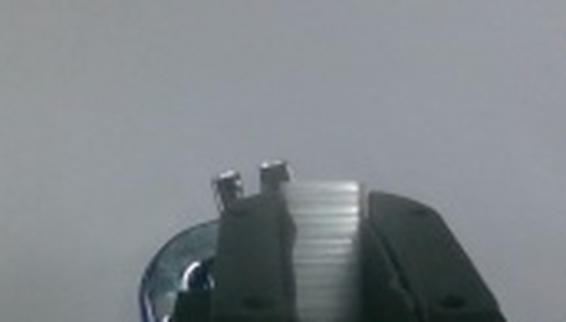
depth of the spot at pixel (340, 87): 19.3 cm
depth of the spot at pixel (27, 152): 18.5 cm
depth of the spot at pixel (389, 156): 18.2 cm
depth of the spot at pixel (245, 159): 18.2 cm
